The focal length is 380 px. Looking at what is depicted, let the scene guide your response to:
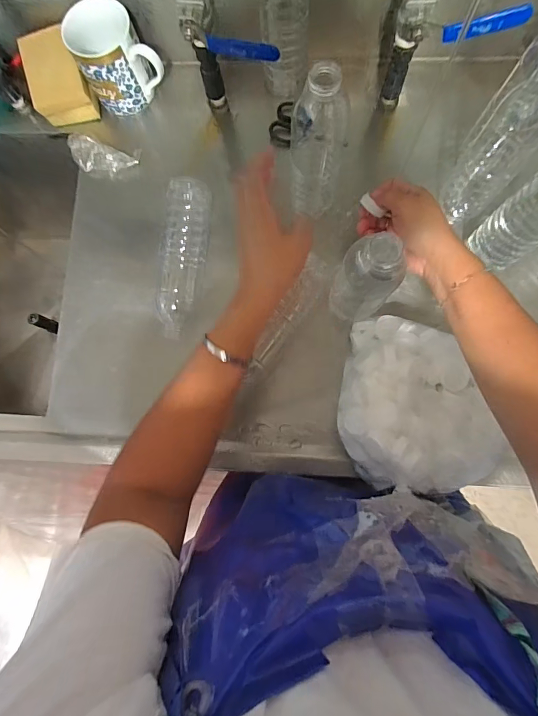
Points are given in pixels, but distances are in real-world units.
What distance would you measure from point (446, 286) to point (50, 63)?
59.8 centimetres

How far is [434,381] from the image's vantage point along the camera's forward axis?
17.47 inches

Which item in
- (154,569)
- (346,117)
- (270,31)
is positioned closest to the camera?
(154,569)

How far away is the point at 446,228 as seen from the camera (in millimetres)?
379

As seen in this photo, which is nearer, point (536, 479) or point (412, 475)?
point (536, 479)

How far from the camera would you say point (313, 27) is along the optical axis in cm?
49.0

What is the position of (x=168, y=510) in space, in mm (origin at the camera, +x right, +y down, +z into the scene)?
(-88, 133, 333)

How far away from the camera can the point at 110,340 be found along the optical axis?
0.536 meters

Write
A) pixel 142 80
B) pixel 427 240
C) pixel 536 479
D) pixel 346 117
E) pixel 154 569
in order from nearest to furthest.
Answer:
pixel 154 569, pixel 536 479, pixel 427 240, pixel 142 80, pixel 346 117

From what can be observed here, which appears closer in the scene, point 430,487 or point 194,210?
point 430,487

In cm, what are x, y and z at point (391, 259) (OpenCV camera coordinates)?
(10.4, -8.4, 32.3)

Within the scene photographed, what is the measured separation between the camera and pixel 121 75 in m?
0.513

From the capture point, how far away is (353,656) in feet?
0.650

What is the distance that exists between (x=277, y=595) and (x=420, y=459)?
23.2 cm

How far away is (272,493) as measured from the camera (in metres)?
0.356

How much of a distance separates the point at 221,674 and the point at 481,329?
1.063 feet

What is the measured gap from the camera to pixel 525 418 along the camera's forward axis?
0.322m

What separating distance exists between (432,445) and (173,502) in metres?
0.267

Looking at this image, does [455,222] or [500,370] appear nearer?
[500,370]

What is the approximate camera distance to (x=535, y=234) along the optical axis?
39.7cm

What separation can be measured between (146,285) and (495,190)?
47.9 centimetres

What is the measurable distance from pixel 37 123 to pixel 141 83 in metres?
0.207

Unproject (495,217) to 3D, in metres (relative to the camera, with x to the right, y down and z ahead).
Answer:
(0.255, -0.158, 0.429)
